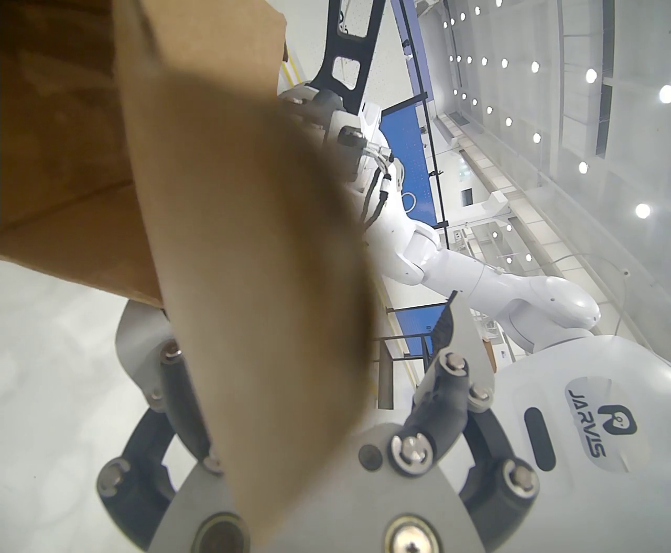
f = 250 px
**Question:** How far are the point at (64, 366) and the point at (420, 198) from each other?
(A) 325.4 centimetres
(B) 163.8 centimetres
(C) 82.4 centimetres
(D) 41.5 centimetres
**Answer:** (A)

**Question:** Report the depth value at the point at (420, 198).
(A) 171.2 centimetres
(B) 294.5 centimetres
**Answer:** (B)

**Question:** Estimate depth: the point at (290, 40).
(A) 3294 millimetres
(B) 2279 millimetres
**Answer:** (B)

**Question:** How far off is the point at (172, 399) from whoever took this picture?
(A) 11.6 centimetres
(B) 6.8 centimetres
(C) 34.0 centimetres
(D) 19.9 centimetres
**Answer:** (B)

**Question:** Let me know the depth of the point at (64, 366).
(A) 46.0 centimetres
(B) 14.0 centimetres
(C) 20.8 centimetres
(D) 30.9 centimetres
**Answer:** (C)

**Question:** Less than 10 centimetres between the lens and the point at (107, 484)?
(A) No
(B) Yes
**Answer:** (B)

